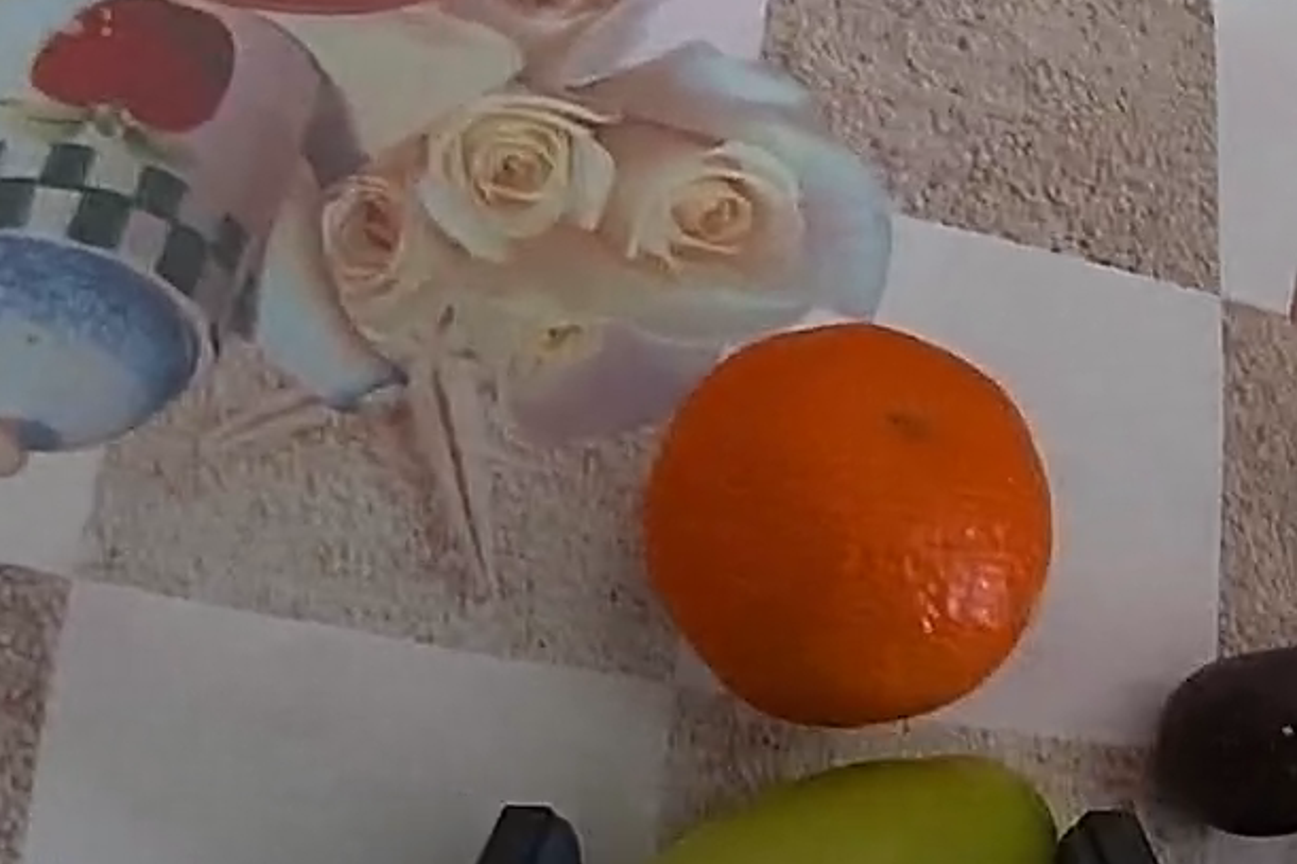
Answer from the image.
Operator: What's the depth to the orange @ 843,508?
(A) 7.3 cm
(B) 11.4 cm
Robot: (B)
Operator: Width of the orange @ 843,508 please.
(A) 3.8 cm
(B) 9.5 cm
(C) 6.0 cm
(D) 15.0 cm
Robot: (A)
